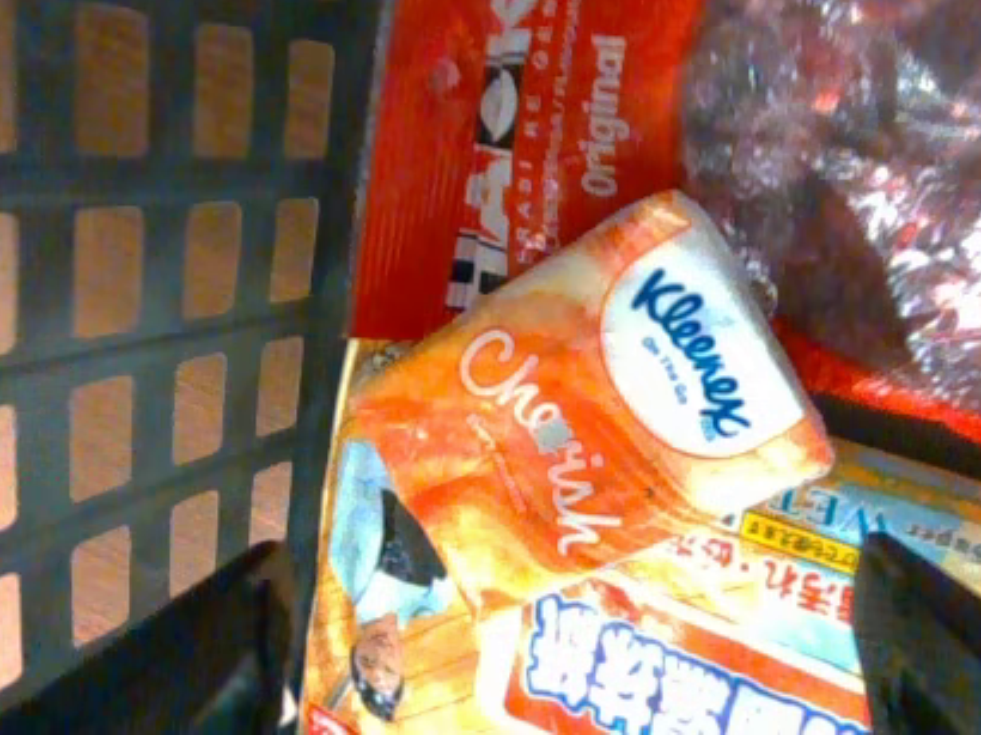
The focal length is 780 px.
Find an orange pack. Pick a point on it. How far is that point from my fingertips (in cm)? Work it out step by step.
Where the fingertips would meet: pixel (572, 581), depth ≈ 9.5 cm
Orange pack: pixel (594, 415), depth ≈ 13.7 cm
Forward = object depth − fingertip depth = 13.7 − 9.5 = 4.2 cm
Right of the fingertips ≈ 0.3 cm
Down from the fingertips ≈ -1.4 cm
Straight-line distance = √(forward² + right² + down²) = √(4.2² + 0.3² + (-1.4)²) = 4.4 cm
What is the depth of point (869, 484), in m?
0.150
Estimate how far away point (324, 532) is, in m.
0.203
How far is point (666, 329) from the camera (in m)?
0.133
